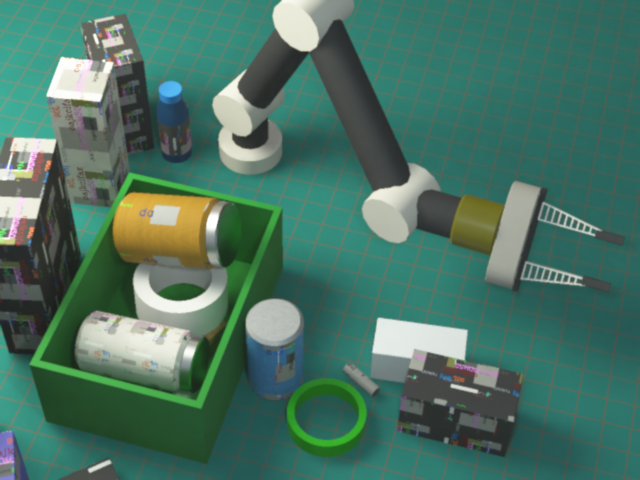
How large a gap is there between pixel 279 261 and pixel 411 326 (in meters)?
0.200

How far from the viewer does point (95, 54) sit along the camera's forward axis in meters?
1.627

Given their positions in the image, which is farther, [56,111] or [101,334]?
[56,111]

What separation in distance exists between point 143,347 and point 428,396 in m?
0.328

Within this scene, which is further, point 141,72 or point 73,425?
point 141,72

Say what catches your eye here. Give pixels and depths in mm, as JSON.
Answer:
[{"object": "jar", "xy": [177, 230], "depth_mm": 1439}]

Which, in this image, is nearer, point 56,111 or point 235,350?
point 235,350

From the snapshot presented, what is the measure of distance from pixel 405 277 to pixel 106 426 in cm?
43.2

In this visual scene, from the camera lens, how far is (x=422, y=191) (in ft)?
4.840

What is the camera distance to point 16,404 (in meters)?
1.481

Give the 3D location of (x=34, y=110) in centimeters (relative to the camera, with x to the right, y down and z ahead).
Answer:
(-41.1, -18.6, 179.5)

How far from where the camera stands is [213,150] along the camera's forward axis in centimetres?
175.0

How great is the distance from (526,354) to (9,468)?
636mm

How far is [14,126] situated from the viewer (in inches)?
69.83

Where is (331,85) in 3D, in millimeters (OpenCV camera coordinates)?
(14, -182, 1464)

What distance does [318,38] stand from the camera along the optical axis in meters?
1.441

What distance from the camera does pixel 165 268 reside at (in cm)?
153.1

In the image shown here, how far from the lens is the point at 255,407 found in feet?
4.868
